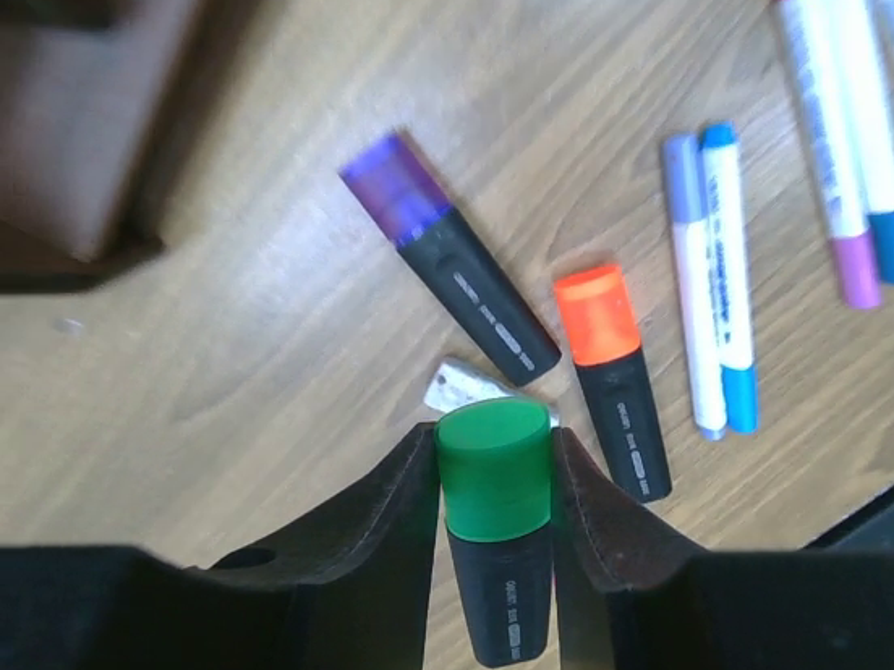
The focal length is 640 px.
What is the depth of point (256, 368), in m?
0.266
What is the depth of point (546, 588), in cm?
14.9
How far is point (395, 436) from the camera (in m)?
0.277
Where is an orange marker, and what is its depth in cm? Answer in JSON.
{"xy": [595, 306], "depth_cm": 23.6}
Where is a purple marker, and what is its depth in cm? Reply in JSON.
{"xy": [391, 182], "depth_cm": 22.0}
